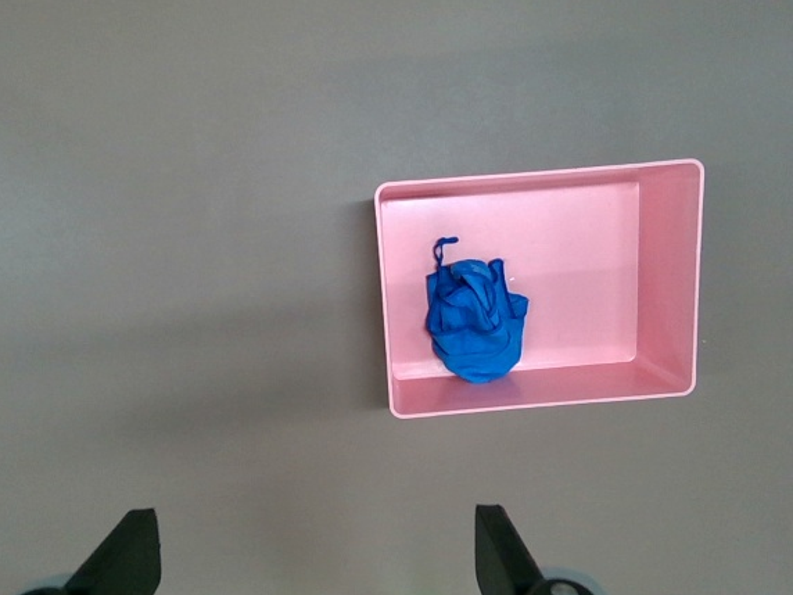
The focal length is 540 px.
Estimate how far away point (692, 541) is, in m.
0.70
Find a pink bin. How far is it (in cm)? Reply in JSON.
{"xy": [530, 193], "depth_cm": 61.0}
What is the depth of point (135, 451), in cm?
67.2
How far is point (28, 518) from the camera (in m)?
0.69
